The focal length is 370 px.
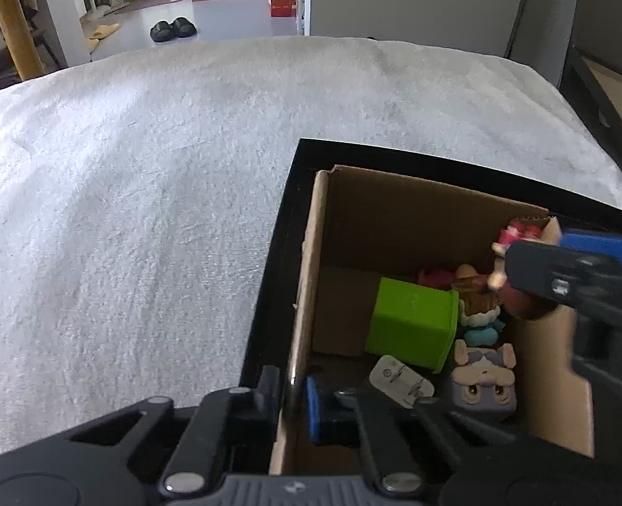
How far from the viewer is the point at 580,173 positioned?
0.375 meters

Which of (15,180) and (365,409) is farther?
(15,180)

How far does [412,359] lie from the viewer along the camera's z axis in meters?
0.192

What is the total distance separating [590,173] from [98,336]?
1.861ft

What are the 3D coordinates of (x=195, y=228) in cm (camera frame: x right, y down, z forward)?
(-9.4, -2.1, 29.0)

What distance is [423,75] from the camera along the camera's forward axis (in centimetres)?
47.8

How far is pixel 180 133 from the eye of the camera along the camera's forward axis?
37.9 cm

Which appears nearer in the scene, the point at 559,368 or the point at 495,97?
the point at 559,368

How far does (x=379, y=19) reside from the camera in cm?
124.4

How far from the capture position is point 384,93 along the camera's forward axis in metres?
0.441

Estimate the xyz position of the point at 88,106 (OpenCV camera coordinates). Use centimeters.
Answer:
(-31.4, -22.0, 43.4)

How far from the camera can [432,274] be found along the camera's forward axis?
0.235m

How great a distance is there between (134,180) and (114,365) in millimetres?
187

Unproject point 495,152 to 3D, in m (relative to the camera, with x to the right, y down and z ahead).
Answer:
(0.213, -0.119, 0.380)

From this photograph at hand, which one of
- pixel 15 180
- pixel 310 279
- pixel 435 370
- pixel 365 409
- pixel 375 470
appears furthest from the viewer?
pixel 15 180

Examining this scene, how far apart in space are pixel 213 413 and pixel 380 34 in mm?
1564

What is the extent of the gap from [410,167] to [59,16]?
1.646 meters

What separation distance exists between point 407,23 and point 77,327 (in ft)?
5.001

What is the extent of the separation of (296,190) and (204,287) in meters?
0.107

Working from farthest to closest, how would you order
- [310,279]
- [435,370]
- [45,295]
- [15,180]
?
[15,180] → [45,295] → [435,370] → [310,279]

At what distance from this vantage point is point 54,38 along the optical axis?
1.074m

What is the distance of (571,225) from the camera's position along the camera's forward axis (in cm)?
30.9

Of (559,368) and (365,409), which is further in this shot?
(559,368)
